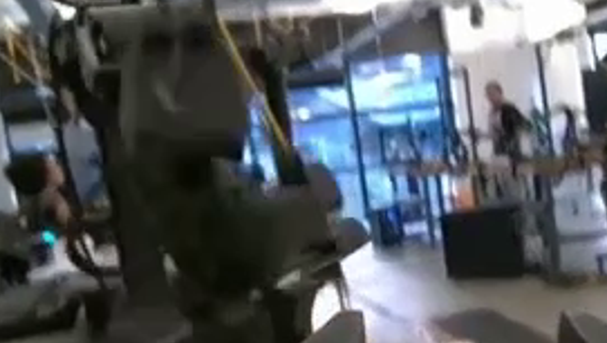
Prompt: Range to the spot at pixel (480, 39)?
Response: Somewhere near 5.53 m.

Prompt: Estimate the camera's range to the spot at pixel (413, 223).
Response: It's 5.64 m away.

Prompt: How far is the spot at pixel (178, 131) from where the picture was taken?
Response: The depth is 0.39 m.

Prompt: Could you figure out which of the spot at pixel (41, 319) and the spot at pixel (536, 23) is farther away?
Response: The spot at pixel (536, 23) is further.

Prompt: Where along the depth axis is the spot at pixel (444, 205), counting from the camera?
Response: Close to 5.46 m.

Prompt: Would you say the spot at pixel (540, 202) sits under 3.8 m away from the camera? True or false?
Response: false

